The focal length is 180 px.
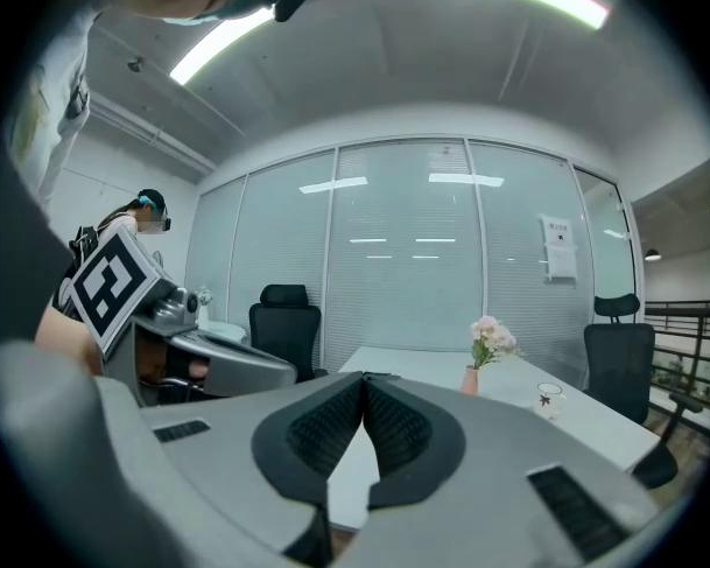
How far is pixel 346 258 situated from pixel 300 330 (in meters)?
0.624

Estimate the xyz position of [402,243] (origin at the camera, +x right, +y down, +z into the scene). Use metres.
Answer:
(0.329, -0.284, 1.173)

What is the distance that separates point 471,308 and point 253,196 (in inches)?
88.88

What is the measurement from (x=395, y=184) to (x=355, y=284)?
818 mm

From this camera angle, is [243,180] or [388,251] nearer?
[388,251]

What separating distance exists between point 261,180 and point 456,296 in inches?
85.09

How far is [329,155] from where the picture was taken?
1415mm

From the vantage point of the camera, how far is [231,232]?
171.3cm

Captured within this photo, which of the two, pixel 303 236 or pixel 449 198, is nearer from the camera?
pixel 449 198

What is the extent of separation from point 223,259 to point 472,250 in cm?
237.1

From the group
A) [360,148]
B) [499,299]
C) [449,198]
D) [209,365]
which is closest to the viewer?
[209,365]

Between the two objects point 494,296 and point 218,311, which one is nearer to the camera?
point 494,296

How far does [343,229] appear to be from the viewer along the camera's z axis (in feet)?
4.298

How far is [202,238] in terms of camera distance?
192.6 cm

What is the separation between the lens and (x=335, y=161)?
1.378 meters

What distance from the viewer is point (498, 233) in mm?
986

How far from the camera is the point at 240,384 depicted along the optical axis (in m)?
0.104

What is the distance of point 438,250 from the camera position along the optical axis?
109.8 cm

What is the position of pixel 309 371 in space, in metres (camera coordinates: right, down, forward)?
(-0.326, 0.618, 1.154)

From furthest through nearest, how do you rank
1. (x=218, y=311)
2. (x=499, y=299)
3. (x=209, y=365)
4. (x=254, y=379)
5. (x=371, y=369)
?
(x=218, y=311)
(x=499, y=299)
(x=371, y=369)
(x=254, y=379)
(x=209, y=365)

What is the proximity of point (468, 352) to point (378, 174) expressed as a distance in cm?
146.1

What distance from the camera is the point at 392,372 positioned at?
2.481ft

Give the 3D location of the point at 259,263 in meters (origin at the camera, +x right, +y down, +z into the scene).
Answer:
(-0.895, -0.197, 1.537)
